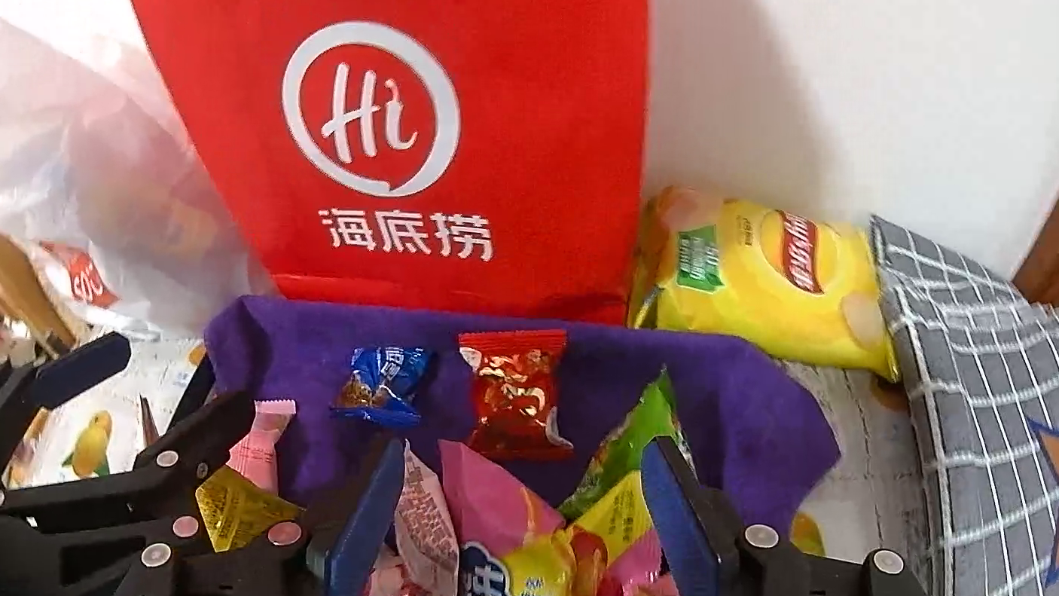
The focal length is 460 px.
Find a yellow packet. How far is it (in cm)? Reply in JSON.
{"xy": [775, 279], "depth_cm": 24.3}
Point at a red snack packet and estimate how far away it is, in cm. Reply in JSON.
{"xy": [515, 398], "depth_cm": 22.7}
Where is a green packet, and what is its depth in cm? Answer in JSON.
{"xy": [654, 418], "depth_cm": 17.8}
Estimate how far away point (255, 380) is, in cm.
26.8
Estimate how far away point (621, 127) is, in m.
0.154
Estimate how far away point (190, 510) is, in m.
0.092
